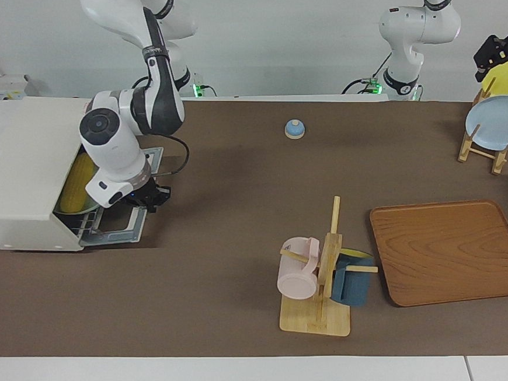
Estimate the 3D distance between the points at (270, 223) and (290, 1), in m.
1.101
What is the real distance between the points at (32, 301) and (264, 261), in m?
0.550
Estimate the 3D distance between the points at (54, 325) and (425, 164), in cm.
105.5
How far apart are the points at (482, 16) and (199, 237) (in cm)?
164.2
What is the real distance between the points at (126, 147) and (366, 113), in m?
0.815
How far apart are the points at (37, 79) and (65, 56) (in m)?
0.256
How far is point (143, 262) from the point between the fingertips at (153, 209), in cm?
13.4
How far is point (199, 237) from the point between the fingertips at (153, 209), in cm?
14.1
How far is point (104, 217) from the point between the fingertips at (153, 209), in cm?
14.1
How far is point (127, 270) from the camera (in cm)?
88.9
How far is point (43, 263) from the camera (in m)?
0.896
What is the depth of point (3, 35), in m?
1.671
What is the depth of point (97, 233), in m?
0.891
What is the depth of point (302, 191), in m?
1.034
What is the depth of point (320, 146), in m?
1.133
